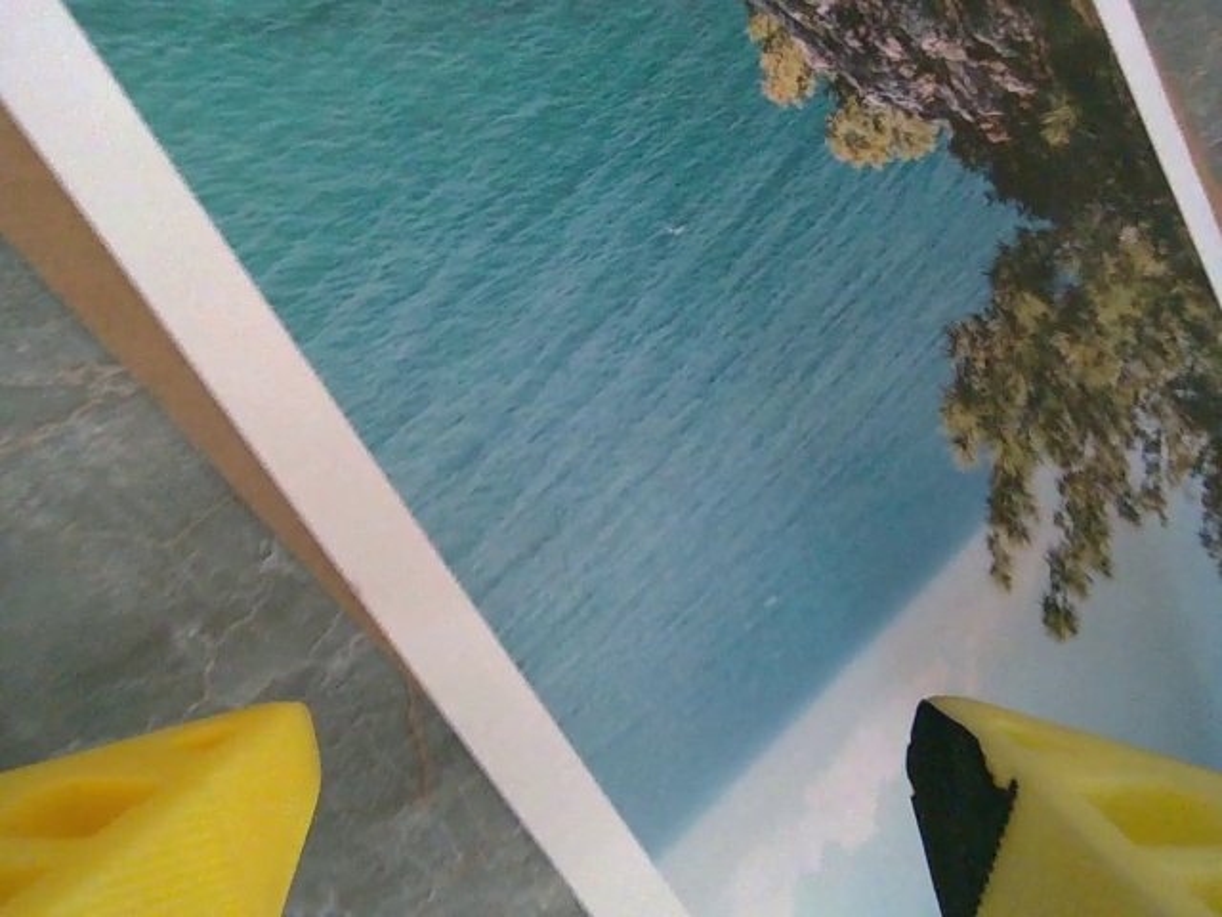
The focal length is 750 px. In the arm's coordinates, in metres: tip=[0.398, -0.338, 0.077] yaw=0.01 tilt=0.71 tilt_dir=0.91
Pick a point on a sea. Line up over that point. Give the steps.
Sea: pixel (625, 333)
Spot straight below the gripper: (478, 667)
Offset right in the picture ≈ 0.032 m
Offset up in the picture ≈ 0.067 m
Picture right, in the arm's axes = (cos(yaw), sin(yaw)) = (cos(0.01), sin(0.01)) = (1.000, 0.010)
Picture up, in the arm's axes = (-sin(yaw), cos(yaw)) = (-0.010, 1.000)
Move = offset right × picture right + offset up × picture up = 0.032 × (1.000, 0.010) + 0.067 × (-0.010, 1.000) = (0.031, 0.067) m
Goal = tip + move = (0.398, -0.338) + (0.031, 0.067) = (0.429, -0.271) m
Length of the move = √(0.031² + 0.067²) = 0.074 m
Lined up already (within 0.02 m)? 0.074 ≥ 0.02, so no
